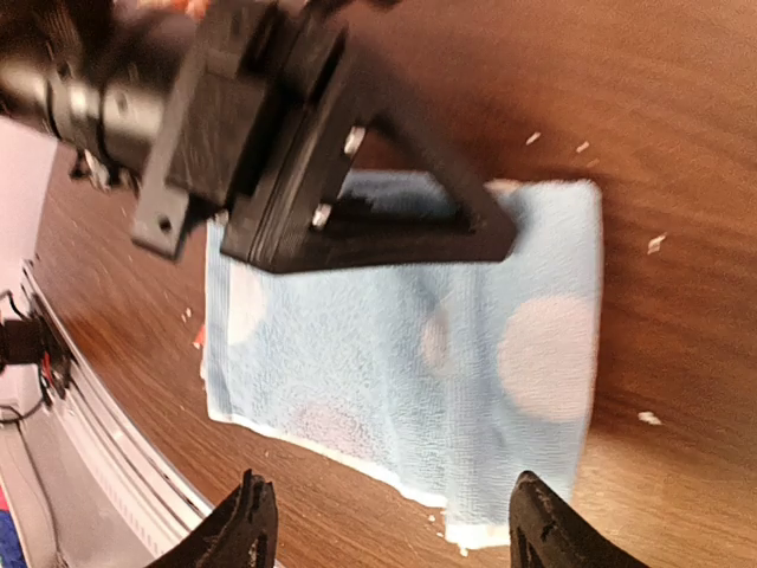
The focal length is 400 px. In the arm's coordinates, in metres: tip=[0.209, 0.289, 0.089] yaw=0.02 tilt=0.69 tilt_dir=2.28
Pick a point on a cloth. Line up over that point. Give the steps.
Cloth: at (440, 379)
Going straight down, the gripper lands at: (461, 438)
Offset right in the image ≈ -0.010 m
Offset up in the image ≈ 0.022 m
Image right, in the arm's axes = (cos(yaw), sin(yaw)) = (cos(0.02), sin(0.02)) = (1.000, 0.020)
Image up, in the arm's axes = (-sin(yaw), cos(yaw)) = (-0.020, 1.000)
Move = offset right × image right + offset up × image up = -0.010 × (1.000, 0.020) + 0.022 × (-0.020, 1.000) = (-0.010, 0.022) m
Goal = tip + move = (0.209, 0.289) + (-0.010, 0.022) = (0.199, 0.311) m
Distance to move = √((-0.010)² + 0.022²) = 0.024 m
Lined up already (within 0.02 m)? 0.024 ≥ 0.02, so no
